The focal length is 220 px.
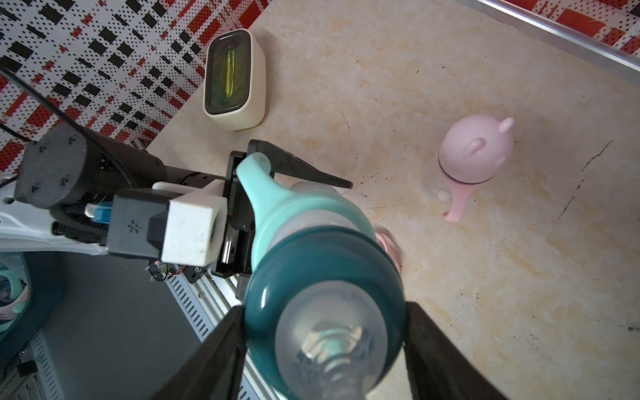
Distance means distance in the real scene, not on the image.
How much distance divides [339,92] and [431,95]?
0.187m

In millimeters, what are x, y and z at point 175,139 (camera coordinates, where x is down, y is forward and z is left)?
(-139, 580, 380)

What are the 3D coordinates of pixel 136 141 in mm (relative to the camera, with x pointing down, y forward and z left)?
(-140, 609, 506)

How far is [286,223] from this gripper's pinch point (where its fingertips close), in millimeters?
44

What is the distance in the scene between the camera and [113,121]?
551 mm

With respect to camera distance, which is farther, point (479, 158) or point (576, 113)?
point (576, 113)

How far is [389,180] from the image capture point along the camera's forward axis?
0.427 meters

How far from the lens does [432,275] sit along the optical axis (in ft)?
1.240

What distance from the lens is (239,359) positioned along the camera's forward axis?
0.222ft

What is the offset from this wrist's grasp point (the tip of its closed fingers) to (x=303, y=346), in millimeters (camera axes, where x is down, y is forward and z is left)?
(-5, -21, 7)

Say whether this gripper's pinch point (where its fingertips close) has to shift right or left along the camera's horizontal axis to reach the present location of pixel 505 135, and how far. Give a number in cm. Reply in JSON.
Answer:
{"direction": "right", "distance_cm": 18.3}

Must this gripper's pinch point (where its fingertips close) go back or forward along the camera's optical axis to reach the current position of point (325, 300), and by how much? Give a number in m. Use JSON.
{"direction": "back", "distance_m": 0.019}

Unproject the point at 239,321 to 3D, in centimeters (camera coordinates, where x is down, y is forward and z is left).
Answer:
(4.2, 8.0, 3.0)

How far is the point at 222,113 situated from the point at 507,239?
0.568 metres

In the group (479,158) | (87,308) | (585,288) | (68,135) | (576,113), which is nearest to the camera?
(68,135)

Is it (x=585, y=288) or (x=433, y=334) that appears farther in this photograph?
(x=585, y=288)

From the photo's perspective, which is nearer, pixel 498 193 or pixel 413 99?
pixel 498 193

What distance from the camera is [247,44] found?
0.489 metres

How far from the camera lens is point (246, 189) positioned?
13.1 cm

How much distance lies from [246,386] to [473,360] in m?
0.405

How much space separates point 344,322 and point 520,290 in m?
0.415

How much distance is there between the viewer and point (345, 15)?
0.529m

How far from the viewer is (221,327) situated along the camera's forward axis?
0.075m

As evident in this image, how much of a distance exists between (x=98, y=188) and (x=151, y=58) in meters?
0.546

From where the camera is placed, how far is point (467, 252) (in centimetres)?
37.2

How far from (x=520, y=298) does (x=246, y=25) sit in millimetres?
851

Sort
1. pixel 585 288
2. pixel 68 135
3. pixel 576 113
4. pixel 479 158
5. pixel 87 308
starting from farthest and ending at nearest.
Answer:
pixel 87 308 > pixel 576 113 > pixel 585 288 > pixel 479 158 > pixel 68 135
